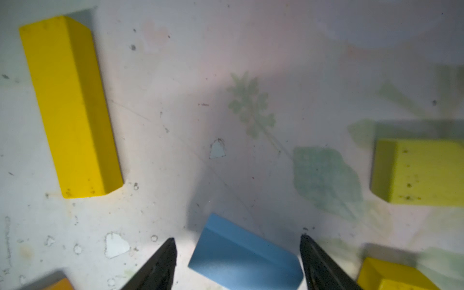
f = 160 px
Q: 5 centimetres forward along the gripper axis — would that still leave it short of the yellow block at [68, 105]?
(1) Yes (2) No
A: 2
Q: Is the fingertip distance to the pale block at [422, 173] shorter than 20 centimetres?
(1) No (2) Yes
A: 2
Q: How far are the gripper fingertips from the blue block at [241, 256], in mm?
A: 8 millimetres
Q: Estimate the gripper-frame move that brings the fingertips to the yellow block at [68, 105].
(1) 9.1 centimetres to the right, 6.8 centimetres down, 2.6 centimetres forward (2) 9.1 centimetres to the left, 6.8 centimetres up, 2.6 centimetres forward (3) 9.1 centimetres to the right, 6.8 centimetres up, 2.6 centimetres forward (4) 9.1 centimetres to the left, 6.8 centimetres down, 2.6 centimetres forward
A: 2
